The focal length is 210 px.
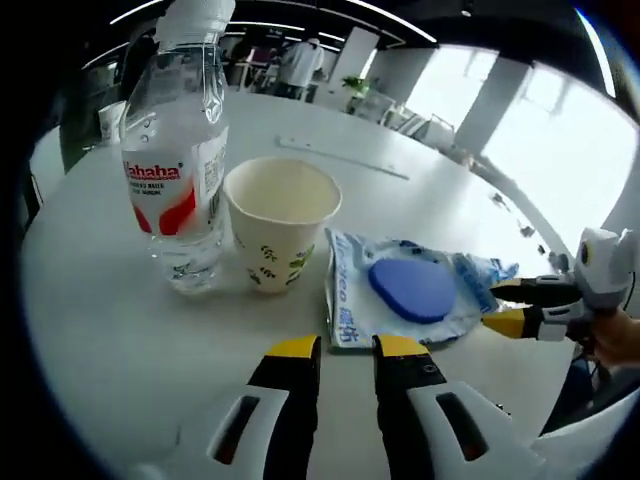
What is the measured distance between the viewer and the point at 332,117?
671 millimetres

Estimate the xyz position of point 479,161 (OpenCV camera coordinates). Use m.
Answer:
(1.830, -1.127, 2.202)

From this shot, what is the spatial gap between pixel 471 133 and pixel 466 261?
10.167ft

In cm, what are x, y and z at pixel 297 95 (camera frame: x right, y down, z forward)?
(-55.6, -194.4, 218.1)

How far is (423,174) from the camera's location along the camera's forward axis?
54.1cm

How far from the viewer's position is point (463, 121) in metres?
2.386

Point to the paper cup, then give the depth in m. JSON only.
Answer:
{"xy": [281, 223], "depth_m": 0.095}

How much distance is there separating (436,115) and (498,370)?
2.424m

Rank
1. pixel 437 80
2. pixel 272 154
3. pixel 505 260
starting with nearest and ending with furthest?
pixel 272 154 < pixel 505 260 < pixel 437 80

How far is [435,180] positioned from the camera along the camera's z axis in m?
0.549

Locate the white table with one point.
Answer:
(100,310)

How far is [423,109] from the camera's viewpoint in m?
3.239

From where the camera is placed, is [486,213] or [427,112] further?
[427,112]

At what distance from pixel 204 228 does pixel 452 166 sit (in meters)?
1.110

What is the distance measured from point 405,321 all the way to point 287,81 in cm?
271.9

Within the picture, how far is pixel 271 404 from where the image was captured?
0.054 meters

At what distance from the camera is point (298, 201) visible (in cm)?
14.5

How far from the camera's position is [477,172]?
1.870m

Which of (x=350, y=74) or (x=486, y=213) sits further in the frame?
(x=350, y=74)
